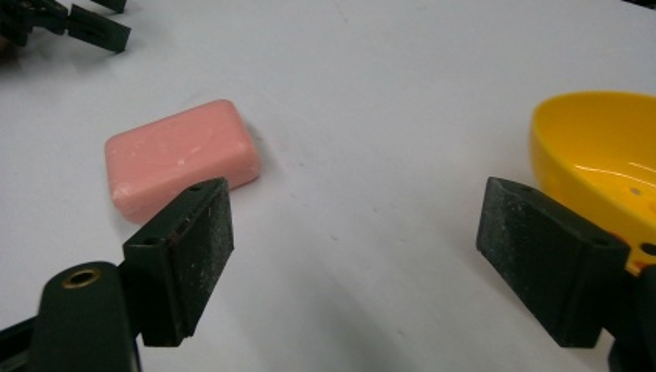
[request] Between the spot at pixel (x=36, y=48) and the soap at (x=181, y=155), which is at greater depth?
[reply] It's the spot at pixel (x=36, y=48).
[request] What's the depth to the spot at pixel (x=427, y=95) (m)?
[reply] About 0.235 m.
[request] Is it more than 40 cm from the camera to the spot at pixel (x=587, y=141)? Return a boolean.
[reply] False
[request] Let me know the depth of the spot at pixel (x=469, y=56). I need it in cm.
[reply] Its depth is about 25.9 cm.
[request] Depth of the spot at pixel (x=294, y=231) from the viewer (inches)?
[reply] 7.0 in from the camera.
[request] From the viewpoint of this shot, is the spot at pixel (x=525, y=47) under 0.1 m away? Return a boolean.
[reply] False
